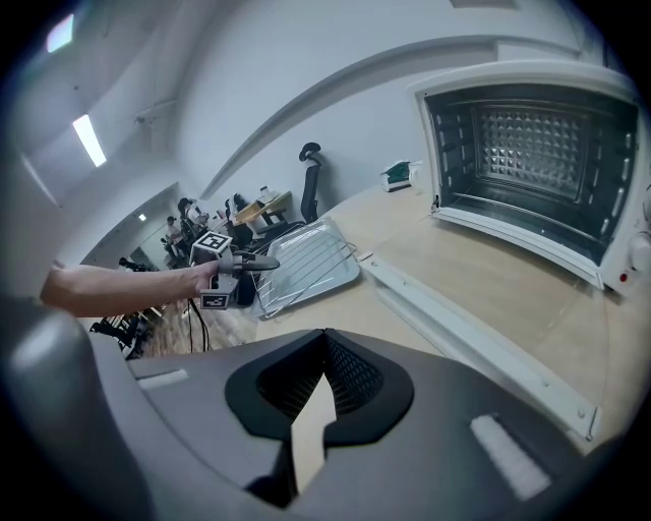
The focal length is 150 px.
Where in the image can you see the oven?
[529, 133]

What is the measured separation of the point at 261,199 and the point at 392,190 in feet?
5.265

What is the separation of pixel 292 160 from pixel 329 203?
0.592 meters

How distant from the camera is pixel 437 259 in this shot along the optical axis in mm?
221

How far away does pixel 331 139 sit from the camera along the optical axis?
112.1 cm

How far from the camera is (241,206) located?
91.23 inches

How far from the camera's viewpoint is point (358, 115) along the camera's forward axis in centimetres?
89.3

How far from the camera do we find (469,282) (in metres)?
0.168

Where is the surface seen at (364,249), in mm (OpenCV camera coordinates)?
(81, -14, 317)

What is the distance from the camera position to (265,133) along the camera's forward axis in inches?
51.68

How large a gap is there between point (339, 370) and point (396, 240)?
0.277 m

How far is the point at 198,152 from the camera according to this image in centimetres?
181.7

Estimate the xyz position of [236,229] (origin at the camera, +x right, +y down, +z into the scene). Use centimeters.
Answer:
(-138.5, -42.1, 217.2)

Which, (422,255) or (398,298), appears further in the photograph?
(422,255)

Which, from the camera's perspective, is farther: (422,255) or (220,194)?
(220,194)

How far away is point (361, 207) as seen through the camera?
499mm

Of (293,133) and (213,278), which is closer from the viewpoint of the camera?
(213,278)

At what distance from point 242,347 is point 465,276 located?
0.886 ft
